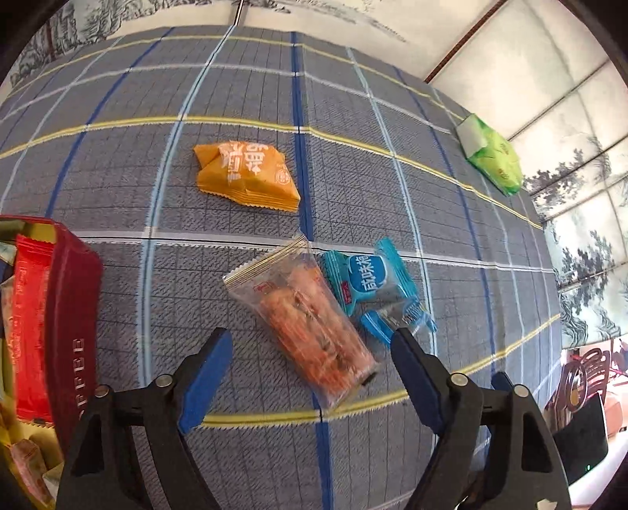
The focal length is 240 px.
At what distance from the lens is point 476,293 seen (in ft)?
0.697

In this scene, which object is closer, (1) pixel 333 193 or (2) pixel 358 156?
(1) pixel 333 193

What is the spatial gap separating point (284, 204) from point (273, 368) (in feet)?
0.326

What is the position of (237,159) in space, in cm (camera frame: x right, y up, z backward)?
(-4.2, 6.0, -12.1)

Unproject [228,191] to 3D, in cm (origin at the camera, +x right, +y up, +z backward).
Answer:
(-5.3, 4.7, -14.0)

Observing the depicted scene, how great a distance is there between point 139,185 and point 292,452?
204 mm

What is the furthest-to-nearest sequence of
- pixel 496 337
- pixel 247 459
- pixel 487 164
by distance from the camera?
pixel 487 164 > pixel 496 337 > pixel 247 459

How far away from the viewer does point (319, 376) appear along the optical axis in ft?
0.407

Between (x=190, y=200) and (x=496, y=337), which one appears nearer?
(x=190, y=200)

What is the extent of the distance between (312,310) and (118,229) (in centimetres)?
13.5

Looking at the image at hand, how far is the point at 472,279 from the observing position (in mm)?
215

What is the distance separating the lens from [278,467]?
11.1cm

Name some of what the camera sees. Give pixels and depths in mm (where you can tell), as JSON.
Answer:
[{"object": "red packet", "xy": [31, 334]}, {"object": "dark red toffee box", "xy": [69, 314]}, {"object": "orange packet", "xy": [245, 175], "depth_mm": 126}, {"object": "dark chair", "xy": [581, 377]}]

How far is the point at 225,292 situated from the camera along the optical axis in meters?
0.134

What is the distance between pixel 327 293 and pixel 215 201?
94 mm

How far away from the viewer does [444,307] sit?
0.189 m

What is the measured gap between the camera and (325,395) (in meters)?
0.135

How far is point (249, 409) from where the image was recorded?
0.119 m
